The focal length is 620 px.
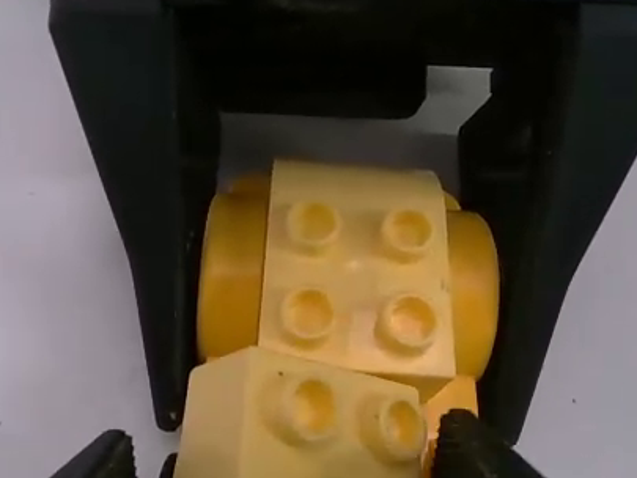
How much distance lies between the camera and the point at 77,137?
160 mm

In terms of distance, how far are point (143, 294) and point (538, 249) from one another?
0.227 ft

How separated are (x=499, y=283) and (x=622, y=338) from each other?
0.175ft

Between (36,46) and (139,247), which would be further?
(36,46)

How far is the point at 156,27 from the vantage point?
0.094 meters

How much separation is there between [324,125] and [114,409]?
91 mm

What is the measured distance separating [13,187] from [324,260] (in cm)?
9.2

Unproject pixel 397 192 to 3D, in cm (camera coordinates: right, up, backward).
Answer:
(1.4, 0.9, -11.4)

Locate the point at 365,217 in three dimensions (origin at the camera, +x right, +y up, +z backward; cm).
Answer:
(0.8, 0.4, -11.1)

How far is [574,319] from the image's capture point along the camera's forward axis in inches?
5.89

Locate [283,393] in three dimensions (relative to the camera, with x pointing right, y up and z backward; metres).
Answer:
(-0.005, -0.022, -0.089)

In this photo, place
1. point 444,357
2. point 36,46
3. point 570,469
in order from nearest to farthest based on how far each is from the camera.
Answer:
point 444,357 → point 570,469 → point 36,46

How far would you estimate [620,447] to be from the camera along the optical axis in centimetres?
13.7

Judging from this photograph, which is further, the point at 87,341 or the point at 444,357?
the point at 87,341

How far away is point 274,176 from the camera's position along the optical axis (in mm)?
114

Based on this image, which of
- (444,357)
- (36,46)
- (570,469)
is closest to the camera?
(444,357)

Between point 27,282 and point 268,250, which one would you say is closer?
point 268,250

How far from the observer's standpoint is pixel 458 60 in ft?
0.419

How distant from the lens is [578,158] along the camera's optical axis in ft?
0.336

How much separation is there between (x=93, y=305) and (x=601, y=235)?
0.419ft

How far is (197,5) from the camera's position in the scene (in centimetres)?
10.1

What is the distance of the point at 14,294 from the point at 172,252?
56 mm

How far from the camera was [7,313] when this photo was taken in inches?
5.37
